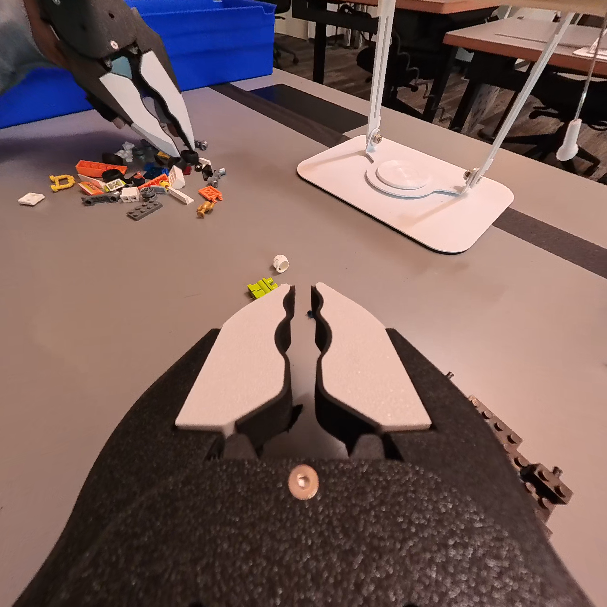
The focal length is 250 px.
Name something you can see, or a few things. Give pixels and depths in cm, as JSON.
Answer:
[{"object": "dark brick assembly", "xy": [532, 473], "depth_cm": 13.1}, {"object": "blue bin", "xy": [213, 42], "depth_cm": 46.9}]

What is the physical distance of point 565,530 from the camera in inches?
4.98

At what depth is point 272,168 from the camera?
1.082ft

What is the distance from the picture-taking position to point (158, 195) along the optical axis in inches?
11.35

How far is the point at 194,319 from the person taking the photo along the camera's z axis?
0.635 feet

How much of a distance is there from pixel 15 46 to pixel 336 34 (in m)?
5.59

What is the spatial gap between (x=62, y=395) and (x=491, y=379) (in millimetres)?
276

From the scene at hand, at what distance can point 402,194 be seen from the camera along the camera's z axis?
0.29 m

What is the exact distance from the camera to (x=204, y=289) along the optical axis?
0.692 feet

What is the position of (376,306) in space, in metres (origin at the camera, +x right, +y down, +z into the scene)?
(0.058, 0.002, 0.205)

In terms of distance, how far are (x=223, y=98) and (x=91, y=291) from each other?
1.530 ft

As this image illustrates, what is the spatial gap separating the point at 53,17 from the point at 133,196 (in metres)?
0.15

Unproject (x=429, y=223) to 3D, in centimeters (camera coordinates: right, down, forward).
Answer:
(13.0, -8.2, 26.3)

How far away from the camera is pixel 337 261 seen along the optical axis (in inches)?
9.17

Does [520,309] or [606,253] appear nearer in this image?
[520,309]

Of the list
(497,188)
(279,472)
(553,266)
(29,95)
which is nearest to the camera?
(279,472)

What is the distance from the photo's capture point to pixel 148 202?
0.28 metres

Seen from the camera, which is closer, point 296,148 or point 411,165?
point 411,165
